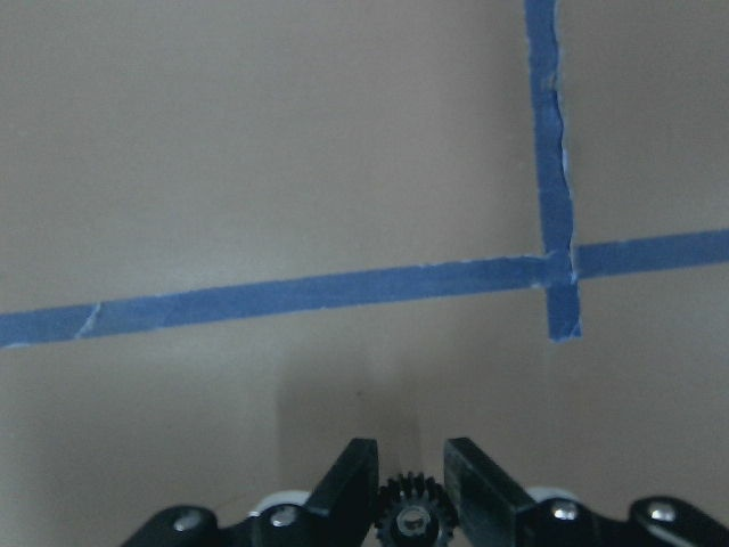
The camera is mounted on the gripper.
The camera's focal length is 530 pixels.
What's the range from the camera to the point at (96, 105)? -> Estimated at 14.9 centimetres.
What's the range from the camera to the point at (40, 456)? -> Estimated at 15.9 centimetres.
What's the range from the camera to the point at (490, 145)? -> Estimated at 15.2 centimetres.
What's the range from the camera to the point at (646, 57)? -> Estimated at 15.0 centimetres.
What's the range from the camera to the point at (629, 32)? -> Estimated at 14.9 centimetres.
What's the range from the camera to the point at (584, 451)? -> Estimated at 16.1 centimetres.
